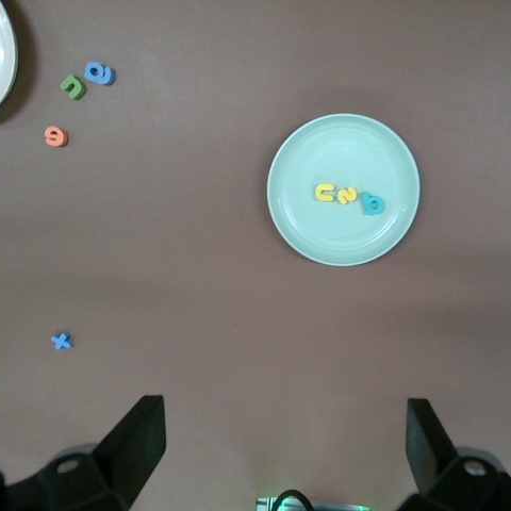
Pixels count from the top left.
What planar nudge makes the fingers point straight at the plate at (343, 151)? No need to be exact.

Right by 50 millimetres, then up by 154 millimetres.

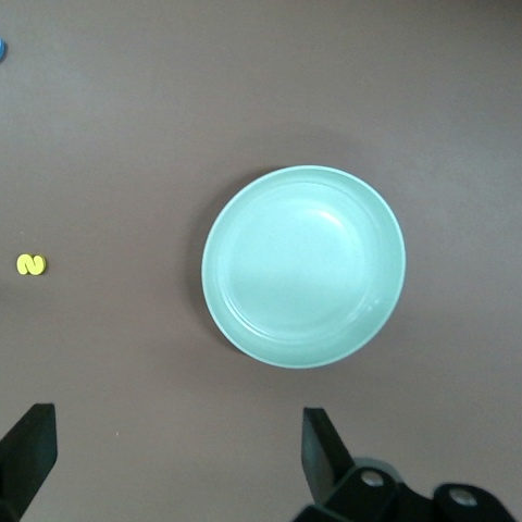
What planar nudge makes the fingers point straight at the blue plate at (306, 255)? No need to be exact.

Right by 109 millimetres, then up by 37 millimetres.

